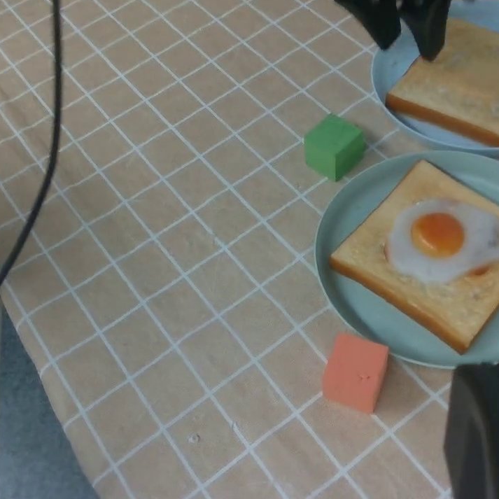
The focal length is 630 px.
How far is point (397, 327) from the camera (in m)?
0.460
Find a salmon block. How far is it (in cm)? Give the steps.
Pixel: (357, 361)
Edge pixels: (344, 404), (366, 339)
Span in the image = √((366 - 344)² + (404 - 339)²) = 69 px
Physical span ≈ 4.6 cm
Distance from the camera = focal length × physical span / span in the image = 630 × 4.6 / 69 = 42.0 cm
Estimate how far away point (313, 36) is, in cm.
64.9
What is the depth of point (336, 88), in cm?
60.4
